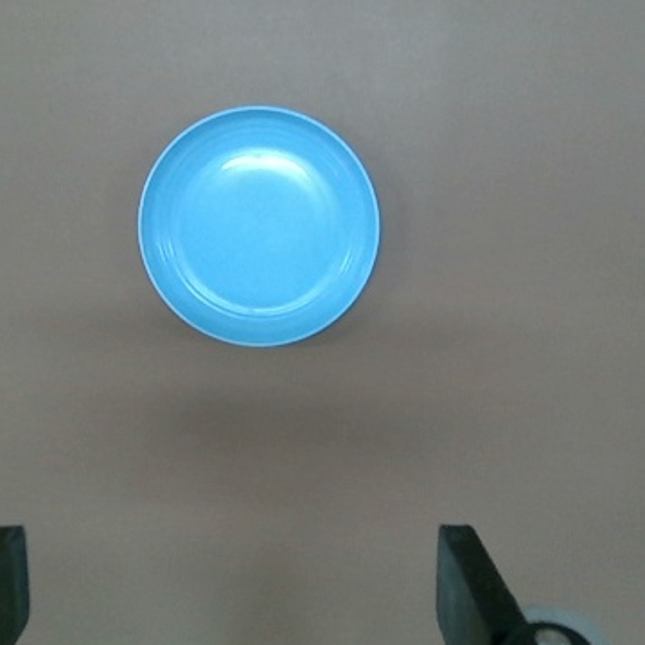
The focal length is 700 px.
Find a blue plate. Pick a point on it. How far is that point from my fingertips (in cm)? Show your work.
Where the fingertips would meet: pixel (235, 540), depth ≈ 16.4 cm
Blue plate: pixel (259, 220), depth ≈ 58.8 cm
Forward = object depth − fingertip depth = 58.8 − 16.4 = 42.4 cm
Right of the fingertips ≈ -0.6 cm
Down from the fingertips ≈ -11.1 cm
Total distance = √(forward² + right² + down²) = √(42.4² + (-0.6)² + (-11.1)²) = 43.8 cm
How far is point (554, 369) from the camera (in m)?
0.61
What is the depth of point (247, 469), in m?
0.63
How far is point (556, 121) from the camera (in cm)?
57.5
